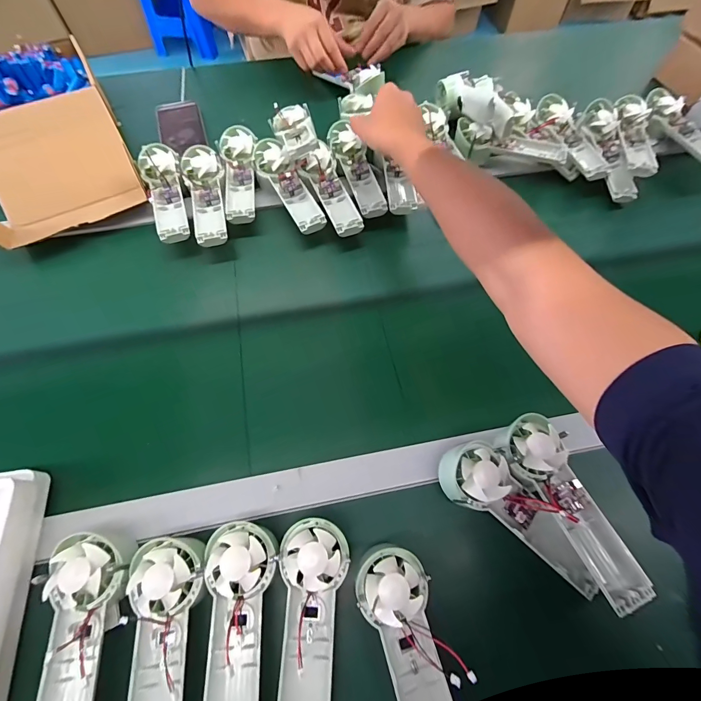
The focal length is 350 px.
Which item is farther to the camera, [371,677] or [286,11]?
[286,11]

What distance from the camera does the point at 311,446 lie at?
1.769 feet

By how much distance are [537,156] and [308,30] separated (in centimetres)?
43.6

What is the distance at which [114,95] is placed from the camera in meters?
0.680

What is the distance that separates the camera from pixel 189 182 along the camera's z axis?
52.7 cm

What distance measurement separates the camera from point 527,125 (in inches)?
23.03

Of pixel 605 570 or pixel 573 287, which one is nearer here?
pixel 573 287

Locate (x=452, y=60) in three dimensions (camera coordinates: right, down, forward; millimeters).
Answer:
(528, -1505, 1817)

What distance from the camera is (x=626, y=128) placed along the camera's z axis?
561 millimetres

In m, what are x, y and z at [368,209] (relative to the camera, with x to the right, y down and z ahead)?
(0.026, -0.208, 0.515)

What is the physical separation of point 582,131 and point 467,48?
167.4 centimetres

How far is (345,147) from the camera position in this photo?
0.547 m

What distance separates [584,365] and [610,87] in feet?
6.492

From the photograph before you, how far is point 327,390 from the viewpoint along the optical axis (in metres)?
0.558

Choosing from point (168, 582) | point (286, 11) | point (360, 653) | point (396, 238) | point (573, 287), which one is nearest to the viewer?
point (573, 287)

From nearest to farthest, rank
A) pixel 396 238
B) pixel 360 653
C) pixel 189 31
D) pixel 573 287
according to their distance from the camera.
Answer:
pixel 573 287 → pixel 360 653 → pixel 396 238 → pixel 189 31

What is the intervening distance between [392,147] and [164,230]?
0.325 metres

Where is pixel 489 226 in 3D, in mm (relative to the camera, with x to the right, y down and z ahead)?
(124, -110, 311)

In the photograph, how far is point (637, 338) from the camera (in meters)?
0.238

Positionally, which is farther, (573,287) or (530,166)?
(530,166)

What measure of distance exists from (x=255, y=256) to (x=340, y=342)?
18.4cm

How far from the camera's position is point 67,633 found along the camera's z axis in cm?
29.8

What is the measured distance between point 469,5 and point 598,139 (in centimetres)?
201.3
